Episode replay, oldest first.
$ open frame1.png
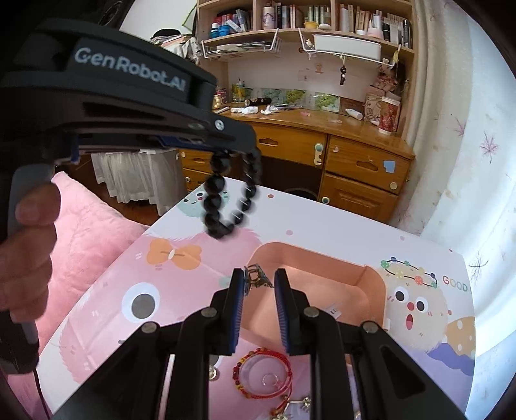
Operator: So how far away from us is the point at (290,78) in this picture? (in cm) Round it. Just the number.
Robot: 100
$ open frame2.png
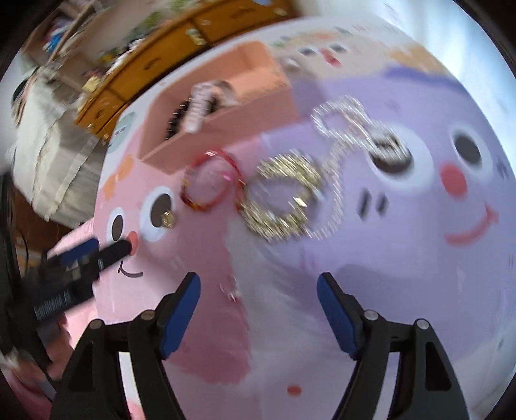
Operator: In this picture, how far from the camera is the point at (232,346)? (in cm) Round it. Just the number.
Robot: 15
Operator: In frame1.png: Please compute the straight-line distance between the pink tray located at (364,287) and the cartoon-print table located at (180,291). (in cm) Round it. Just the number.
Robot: 26
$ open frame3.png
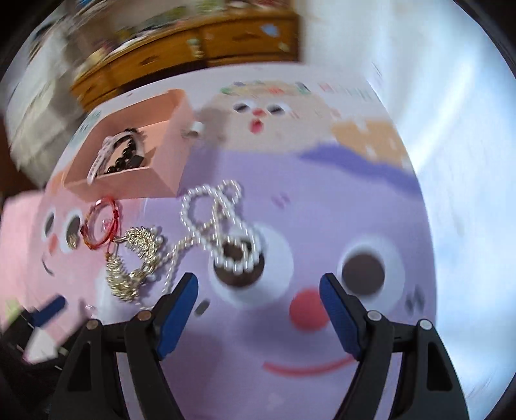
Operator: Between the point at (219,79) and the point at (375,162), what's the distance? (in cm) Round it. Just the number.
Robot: 28
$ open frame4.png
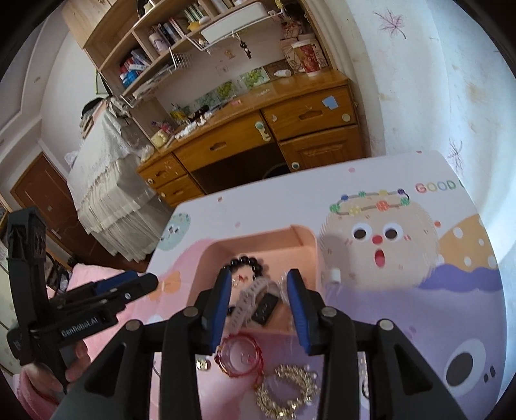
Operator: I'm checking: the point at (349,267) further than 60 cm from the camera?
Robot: No.
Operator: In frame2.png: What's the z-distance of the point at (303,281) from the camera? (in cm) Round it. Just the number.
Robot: 14
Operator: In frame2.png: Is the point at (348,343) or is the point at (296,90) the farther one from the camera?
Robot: point at (296,90)
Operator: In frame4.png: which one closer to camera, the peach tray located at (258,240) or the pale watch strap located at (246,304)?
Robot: pale watch strap
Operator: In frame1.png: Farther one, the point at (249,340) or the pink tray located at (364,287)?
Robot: pink tray located at (364,287)
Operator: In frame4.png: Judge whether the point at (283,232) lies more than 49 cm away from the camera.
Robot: No.
